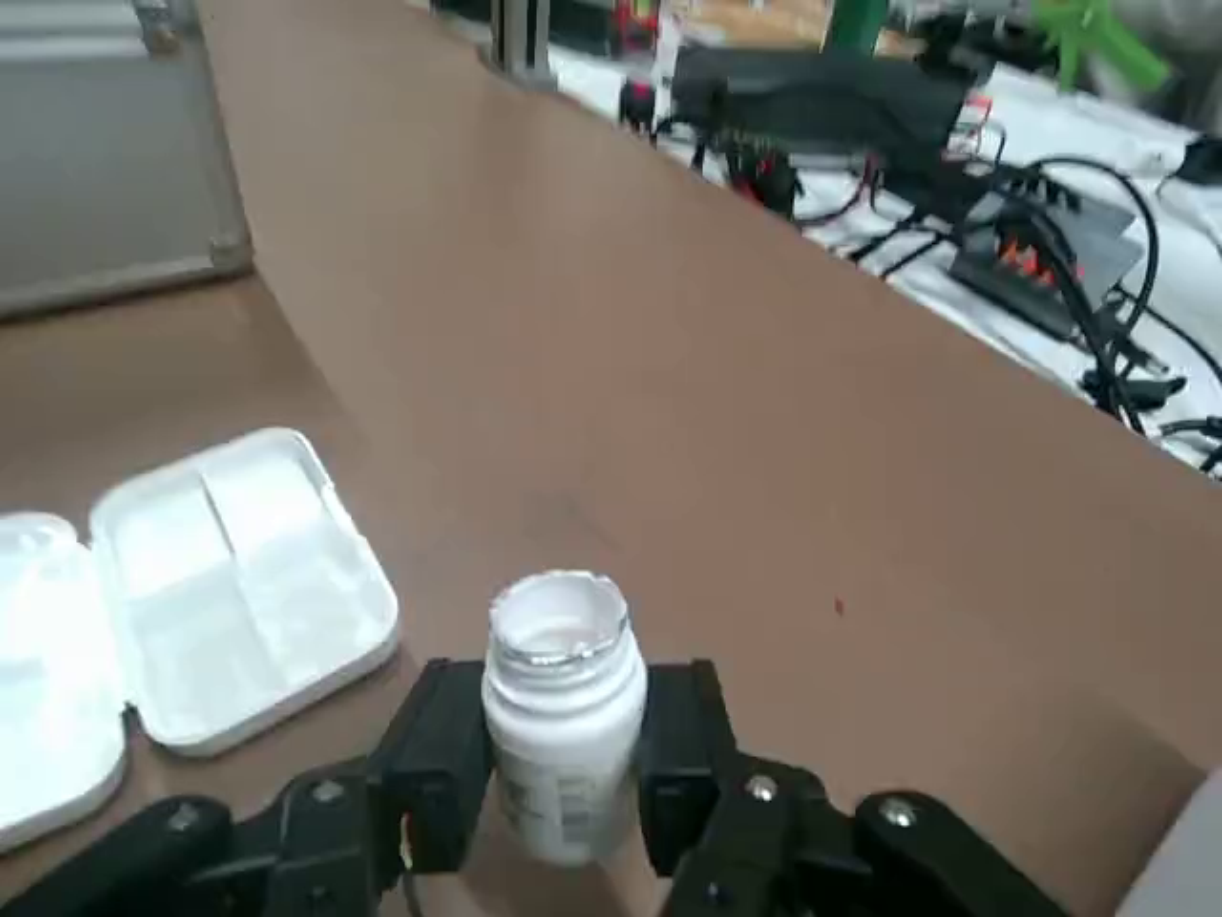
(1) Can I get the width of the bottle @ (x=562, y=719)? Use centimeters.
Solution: approx. 2.6 centimeters
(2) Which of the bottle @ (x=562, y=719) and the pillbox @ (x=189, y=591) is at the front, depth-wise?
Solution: the bottle
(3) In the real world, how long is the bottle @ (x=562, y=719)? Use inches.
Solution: approx. 2.1 inches
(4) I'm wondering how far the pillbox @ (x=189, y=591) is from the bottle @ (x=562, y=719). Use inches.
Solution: approx. 6.8 inches
